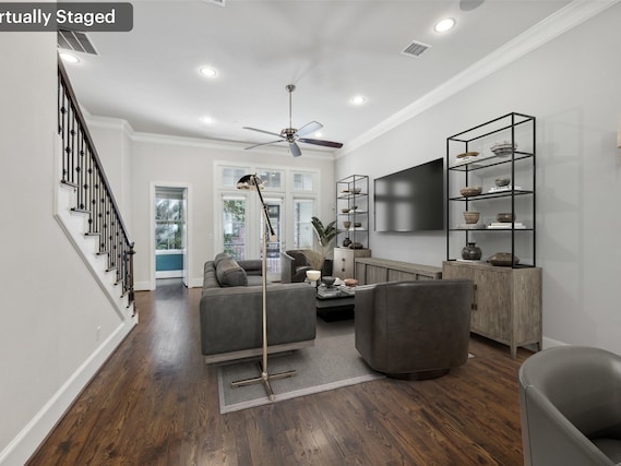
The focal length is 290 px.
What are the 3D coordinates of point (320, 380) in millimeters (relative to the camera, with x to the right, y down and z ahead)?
(80, 1197, 2346)

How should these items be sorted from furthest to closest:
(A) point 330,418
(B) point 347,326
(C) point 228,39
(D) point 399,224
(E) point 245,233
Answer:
(E) point 245,233
(D) point 399,224
(B) point 347,326
(C) point 228,39
(A) point 330,418

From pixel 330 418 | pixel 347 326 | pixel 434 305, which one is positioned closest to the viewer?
pixel 330 418

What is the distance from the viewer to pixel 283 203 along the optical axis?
7.12 meters

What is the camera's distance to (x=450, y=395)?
2131mm

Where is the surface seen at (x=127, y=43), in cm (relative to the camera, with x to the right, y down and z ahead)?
(-197, -204, 311)

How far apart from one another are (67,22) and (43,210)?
219cm

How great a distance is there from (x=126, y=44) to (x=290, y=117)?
2508mm

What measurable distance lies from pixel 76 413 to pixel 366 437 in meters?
1.92

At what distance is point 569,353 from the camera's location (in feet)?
3.54

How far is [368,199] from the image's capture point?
6.11 metres

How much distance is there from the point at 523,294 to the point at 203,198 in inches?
234

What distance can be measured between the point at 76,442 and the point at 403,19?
4091 millimetres

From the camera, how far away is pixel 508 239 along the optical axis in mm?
3222

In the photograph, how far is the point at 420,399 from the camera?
6.82ft

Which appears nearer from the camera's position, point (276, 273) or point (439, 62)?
point (439, 62)

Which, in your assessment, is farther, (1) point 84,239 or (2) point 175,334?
(2) point 175,334

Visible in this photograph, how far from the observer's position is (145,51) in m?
3.25

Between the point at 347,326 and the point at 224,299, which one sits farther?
the point at 347,326

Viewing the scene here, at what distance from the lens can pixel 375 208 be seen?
565cm

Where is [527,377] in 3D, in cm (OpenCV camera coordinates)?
(68, 45, 91)

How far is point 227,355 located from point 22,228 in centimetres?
165

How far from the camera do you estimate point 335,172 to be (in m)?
7.56
